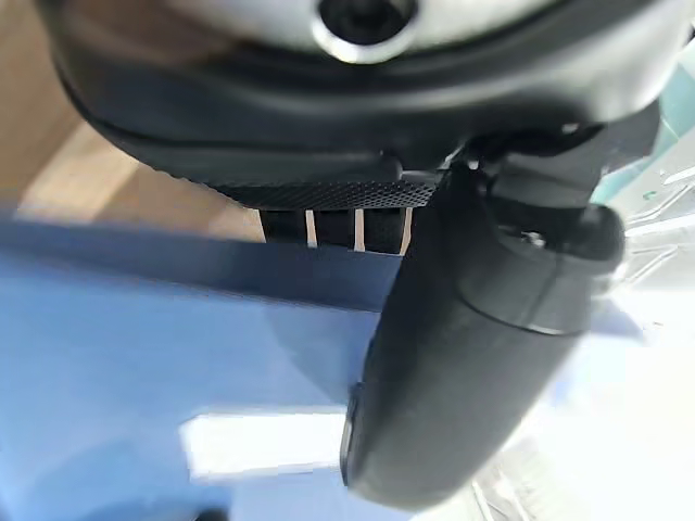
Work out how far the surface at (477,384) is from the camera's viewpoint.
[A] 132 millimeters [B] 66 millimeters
B
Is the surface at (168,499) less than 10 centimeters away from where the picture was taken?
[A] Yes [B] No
B
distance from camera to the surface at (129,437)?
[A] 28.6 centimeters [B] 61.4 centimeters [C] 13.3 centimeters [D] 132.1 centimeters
C
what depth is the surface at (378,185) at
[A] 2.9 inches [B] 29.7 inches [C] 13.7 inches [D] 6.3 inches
A
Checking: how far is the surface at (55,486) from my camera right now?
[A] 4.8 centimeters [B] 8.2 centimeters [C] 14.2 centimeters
C
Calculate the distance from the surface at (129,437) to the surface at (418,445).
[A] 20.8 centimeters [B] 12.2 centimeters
B
